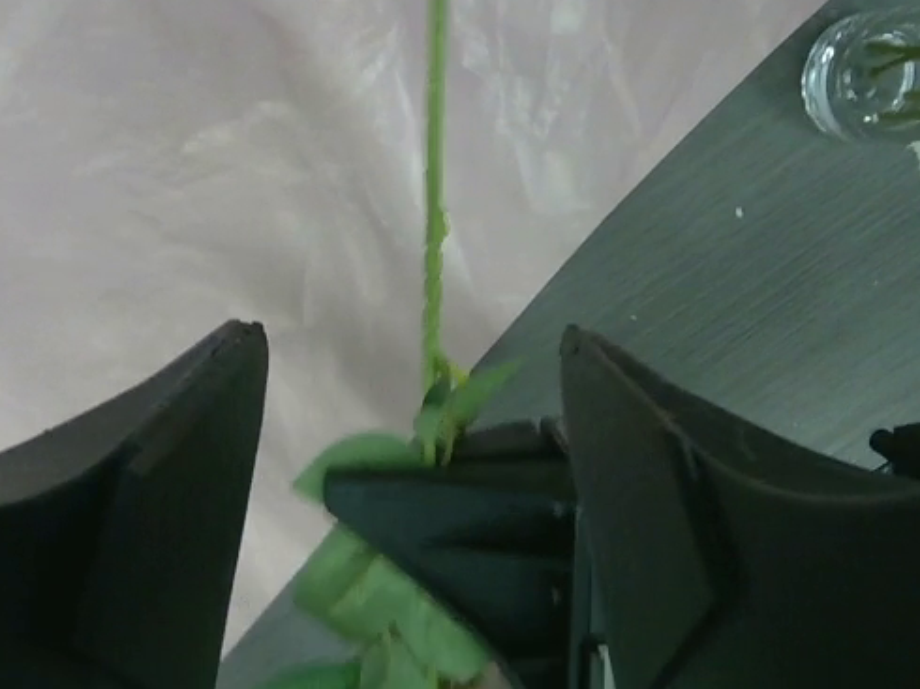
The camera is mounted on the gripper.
The vase at x=909, y=74 sits 15.1 inches from the camera.
From the end effector fingertips to the pink paper sheet at x=124, y=17 it is 10.4 inches.
Relative to the jaws, the side-to-side position of the vase at x=909, y=74 is 10.1 inches right.
